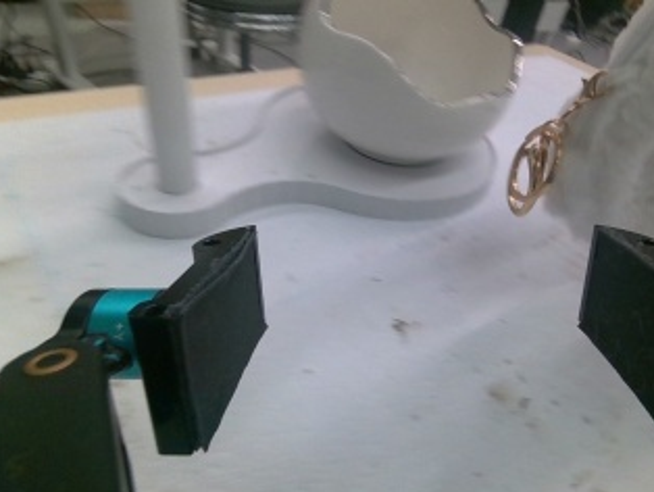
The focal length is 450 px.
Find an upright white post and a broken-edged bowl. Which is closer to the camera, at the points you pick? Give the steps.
Upright white post: pixel (165, 94), depth: about 19.7 cm
Broken-edged bowl: pixel (411, 84), depth: about 22.5 cm
Compare the depths: 19.7 < 22.5
Closer: upright white post
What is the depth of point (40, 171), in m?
0.24
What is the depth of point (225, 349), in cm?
8.1
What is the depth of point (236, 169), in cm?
25.1
